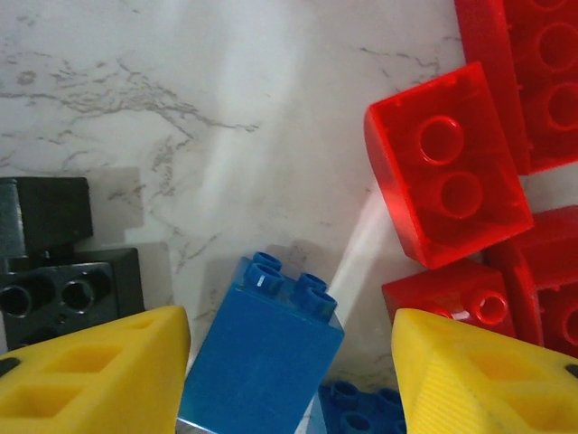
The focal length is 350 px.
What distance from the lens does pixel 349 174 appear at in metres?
0.116

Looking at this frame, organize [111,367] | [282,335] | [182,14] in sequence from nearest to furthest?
[111,367] < [282,335] < [182,14]

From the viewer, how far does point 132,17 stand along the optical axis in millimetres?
108

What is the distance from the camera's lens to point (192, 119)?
11.2 cm

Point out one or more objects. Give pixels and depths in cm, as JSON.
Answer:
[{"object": "blue lego", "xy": [263, 363], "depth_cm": 8.8}]

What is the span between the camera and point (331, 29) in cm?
11.1

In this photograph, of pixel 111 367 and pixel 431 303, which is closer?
pixel 111 367

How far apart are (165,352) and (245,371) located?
0.021 meters

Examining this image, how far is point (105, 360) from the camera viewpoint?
72 mm

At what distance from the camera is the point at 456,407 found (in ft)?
0.200

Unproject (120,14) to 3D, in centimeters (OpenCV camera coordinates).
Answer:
(-5.1, -6.2, 10.8)

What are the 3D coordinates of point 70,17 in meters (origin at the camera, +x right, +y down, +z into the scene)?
(-0.066, -0.060, 0.107)

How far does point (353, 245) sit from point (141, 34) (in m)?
0.095

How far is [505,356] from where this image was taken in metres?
0.069

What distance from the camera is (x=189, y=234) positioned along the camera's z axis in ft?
0.379

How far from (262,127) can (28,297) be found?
80mm

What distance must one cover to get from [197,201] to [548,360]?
9.7cm

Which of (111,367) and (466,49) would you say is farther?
(466,49)
